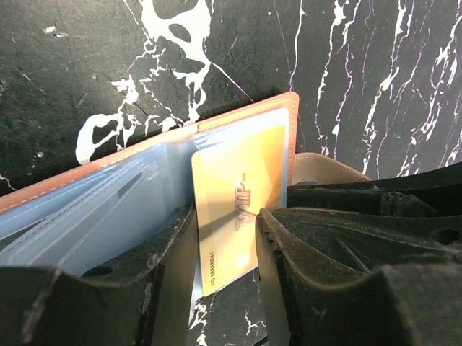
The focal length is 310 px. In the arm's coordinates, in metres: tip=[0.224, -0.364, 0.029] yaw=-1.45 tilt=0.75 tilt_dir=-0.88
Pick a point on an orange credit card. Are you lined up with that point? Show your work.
Orange credit card: pixel (238, 167)
Going straight down, the gripper lands at: (223, 212)
Gap right in the picture ≈ 0.008 m
Gap up in the picture ≈ 0.022 m
Picture right, in the arm's axes = (cos(yaw), sin(yaw)) = (cos(-1.45), sin(-1.45)) = (0.121, -0.993)
Picture up, in the arm's axes = (-sin(yaw), cos(yaw)) = (0.993, 0.121)
Move = gap right × picture right + gap up × picture up = 0.008 × (0.121, -0.993) + 0.022 × (0.993, 0.121) = (0.023, -0.005) m
New position = tip + move = (0.224, -0.364) + (0.023, -0.005) = (0.247, -0.369) m
Length of the move = √(0.023² + (-0.005)²) = 0.024 m
Lined up (within 0.02 m)? 0.024 ≥ 0.02, so no
